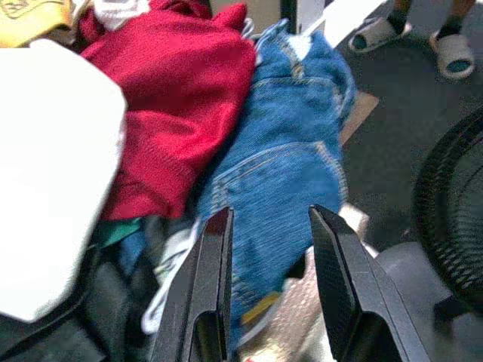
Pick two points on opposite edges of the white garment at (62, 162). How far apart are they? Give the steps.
True size ≈ 13.7 cm
Edges: (62, 47), (62, 301)
Size in the image = 301 - 47 = 254 px
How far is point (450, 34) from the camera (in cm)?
103.1
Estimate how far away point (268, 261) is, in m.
0.167
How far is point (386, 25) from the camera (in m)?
1.094
